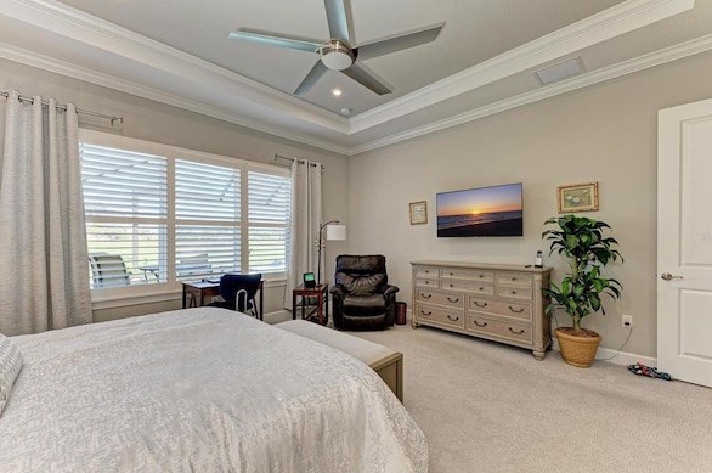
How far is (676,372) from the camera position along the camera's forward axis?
2.64 m

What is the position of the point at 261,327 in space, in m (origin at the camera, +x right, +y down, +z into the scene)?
(-0.62, 0.60, 2.05)

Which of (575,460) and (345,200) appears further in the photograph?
(345,200)

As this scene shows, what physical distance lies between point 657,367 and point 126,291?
512 centimetres

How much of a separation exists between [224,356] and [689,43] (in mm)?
4230

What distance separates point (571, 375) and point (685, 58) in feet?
9.61

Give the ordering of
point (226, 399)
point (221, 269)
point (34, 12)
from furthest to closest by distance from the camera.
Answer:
point (221, 269), point (34, 12), point (226, 399)

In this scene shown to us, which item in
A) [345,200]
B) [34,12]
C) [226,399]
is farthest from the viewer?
[345,200]

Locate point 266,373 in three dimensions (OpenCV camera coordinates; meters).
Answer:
(-0.39, 0.59, 1.34)

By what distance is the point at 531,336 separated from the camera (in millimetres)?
3200

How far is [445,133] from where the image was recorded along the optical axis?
4.39 metres

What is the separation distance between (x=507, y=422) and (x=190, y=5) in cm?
382

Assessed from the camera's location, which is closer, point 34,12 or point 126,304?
point 34,12

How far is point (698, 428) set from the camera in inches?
78.5

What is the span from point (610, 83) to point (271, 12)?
3.24 m

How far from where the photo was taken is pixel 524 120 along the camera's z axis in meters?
3.65

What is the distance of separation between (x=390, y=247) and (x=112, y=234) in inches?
142

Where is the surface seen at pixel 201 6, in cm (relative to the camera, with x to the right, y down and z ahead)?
(-120, -178, 242)

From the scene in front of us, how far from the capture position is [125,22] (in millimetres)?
2586

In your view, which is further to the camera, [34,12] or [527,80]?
[527,80]

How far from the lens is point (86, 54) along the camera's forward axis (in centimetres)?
273

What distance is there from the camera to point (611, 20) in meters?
2.49

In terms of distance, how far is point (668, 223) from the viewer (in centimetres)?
267
